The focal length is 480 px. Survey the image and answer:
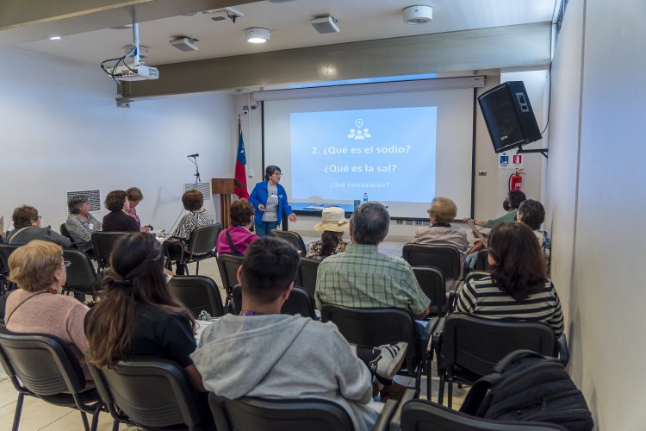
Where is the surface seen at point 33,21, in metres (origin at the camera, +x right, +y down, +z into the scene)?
(-2.28, -1.52, 3.77)

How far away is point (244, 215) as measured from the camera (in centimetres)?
405

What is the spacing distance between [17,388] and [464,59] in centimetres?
525

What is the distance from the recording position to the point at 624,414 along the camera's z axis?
138 centimetres

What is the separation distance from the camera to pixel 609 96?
74.2 inches

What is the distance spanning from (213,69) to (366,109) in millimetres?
3209

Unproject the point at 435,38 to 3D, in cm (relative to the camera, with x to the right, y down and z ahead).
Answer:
(134, -211, 571)

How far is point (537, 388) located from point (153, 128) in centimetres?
824

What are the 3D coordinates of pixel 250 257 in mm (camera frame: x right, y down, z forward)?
(-232, 133, 1523)

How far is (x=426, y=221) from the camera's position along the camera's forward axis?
8.84m

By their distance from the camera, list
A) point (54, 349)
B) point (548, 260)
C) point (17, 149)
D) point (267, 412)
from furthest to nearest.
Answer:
point (17, 149) → point (548, 260) → point (54, 349) → point (267, 412)

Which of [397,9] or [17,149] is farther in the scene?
[17,149]

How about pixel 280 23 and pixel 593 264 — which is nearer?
pixel 593 264

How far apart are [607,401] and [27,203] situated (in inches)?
274

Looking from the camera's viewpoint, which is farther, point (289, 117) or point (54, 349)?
point (289, 117)

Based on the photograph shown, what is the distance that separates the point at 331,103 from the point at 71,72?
177 inches

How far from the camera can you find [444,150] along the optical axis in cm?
858

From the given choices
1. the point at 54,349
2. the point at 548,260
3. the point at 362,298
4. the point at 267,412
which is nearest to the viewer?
the point at 267,412

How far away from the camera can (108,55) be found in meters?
6.78

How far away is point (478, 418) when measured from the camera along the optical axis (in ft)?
3.76

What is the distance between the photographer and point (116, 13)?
356 cm

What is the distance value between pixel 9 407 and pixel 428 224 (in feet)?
23.2

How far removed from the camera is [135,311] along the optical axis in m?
1.79
